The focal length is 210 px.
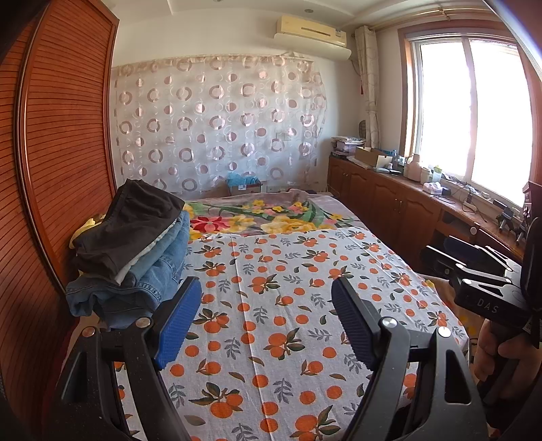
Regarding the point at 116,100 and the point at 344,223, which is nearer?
the point at 344,223

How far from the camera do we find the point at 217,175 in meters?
2.044

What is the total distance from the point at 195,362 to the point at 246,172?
202.1cm

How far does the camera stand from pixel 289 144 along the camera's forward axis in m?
2.062

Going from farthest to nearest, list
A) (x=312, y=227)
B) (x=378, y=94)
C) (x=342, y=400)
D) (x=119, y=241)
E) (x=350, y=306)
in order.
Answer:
(x=378, y=94) → (x=312, y=227) → (x=119, y=241) → (x=342, y=400) → (x=350, y=306)

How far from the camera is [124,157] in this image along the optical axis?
1678 mm

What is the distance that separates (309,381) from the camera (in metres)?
0.211

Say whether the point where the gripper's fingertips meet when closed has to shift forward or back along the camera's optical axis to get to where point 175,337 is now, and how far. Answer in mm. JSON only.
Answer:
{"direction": "back", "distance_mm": 57}

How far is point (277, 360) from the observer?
0.242 meters

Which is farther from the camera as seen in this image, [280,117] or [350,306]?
[280,117]

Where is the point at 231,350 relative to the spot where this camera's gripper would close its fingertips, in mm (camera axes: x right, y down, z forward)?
(-47, 137, 123)

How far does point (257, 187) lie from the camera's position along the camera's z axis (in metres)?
2.004

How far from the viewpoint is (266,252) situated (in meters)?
0.474

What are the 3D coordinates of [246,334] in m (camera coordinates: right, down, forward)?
(-0.029, 0.159, 0.281)

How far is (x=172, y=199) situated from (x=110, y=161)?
3.227ft

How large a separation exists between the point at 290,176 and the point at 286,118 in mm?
630

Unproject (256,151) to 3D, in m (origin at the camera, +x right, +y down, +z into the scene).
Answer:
(-0.093, -0.776, 2.037)

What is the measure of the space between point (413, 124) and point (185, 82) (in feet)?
7.354

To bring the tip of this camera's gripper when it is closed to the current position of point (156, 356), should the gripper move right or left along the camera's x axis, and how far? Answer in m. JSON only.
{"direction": "left", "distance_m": 0.038}

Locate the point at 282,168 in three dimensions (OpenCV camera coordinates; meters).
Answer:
(0.177, -0.627, 2.156)

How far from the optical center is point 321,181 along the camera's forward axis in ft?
7.585

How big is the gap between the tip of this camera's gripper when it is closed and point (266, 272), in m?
0.288

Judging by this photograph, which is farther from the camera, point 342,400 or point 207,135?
point 207,135

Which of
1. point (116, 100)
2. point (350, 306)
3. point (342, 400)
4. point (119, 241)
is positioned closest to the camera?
point (350, 306)

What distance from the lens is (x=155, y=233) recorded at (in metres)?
0.299

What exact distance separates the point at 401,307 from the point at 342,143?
6.821 ft

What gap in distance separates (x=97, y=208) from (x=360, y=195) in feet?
6.686
